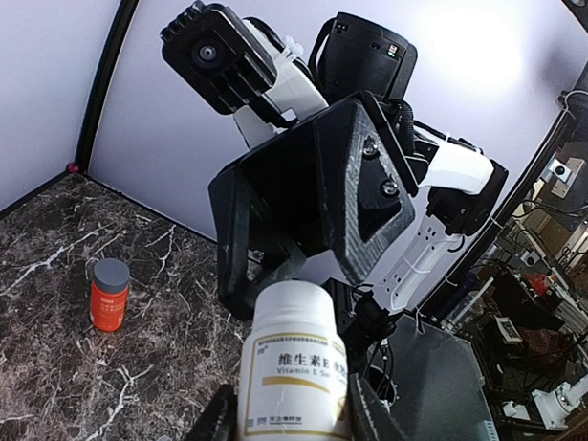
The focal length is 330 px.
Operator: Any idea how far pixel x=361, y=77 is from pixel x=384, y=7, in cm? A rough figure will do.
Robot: Roughly 49 cm.
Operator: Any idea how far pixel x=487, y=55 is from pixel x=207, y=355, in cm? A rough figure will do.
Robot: Roughly 80 cm.
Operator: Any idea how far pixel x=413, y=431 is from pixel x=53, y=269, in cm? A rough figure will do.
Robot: Roughly 73 cm.
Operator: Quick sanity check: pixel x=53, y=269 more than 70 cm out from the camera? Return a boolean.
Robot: False
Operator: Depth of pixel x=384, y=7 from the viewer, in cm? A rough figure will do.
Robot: Roughly 55 cm.
